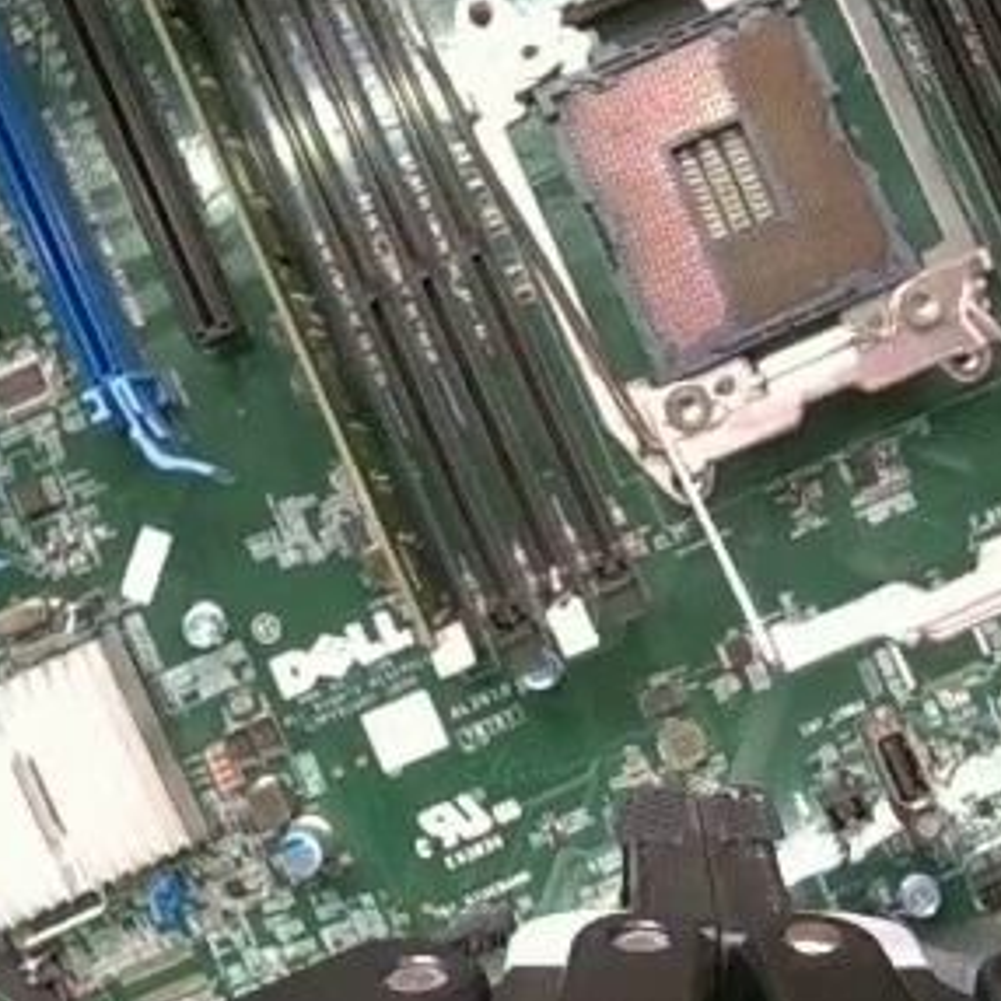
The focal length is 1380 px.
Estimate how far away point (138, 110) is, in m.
0.246
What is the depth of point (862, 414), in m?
0.255
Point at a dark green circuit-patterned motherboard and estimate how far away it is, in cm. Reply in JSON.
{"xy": [421, 278], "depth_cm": 25.0}
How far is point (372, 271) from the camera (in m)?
0.250
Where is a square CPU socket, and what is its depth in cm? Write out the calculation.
Position in the image: (747, 225)
Opposite edges: (662, 47), (790, 331)
Apparent size = √((790 − 662)² + (331 − 47)²) = 312 px
Real size ≈ 5.7 cm
Depth = focal length × real size / apparent size = 1380 × 5.7 / 312 = 25.2 cm
